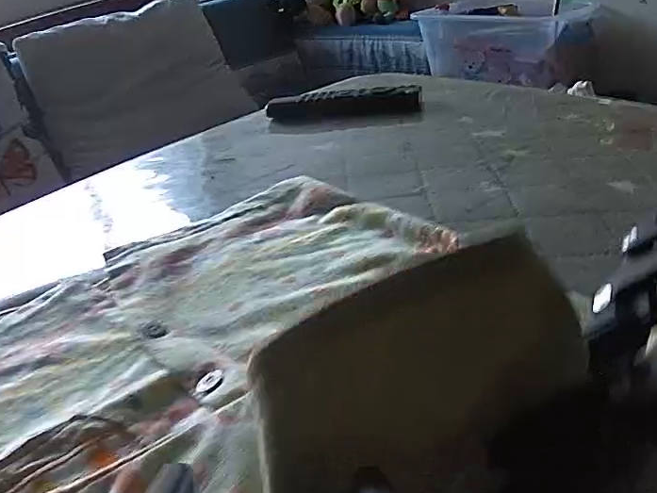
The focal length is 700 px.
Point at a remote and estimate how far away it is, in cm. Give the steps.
Position in the image: (345, 105)
Opposite edges: (266, 109), (421, 97)
Apparent size = √((421 - 266)² + (109 - 97)²) = 155 px
True size ≈ 16.3 cm
Depth = focal length × true size / apparent size = 700 × 16.3 / 155 = 73.6 cm
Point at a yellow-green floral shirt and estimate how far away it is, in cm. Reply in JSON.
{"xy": [118, 365], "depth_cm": 35.2}
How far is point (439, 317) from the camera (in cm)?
17.1
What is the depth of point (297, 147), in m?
0.62
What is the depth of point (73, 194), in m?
0.62
